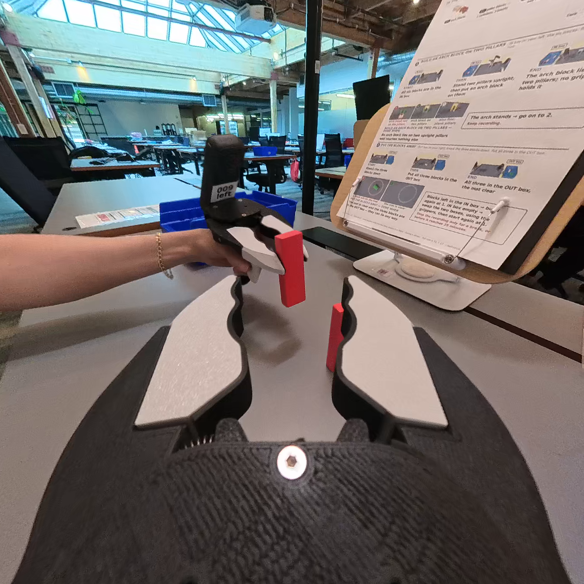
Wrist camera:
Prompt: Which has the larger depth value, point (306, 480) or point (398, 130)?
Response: point (398, 130)

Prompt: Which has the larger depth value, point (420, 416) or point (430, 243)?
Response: point (430, 243)

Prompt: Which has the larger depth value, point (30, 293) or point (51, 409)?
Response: point (30, 293)

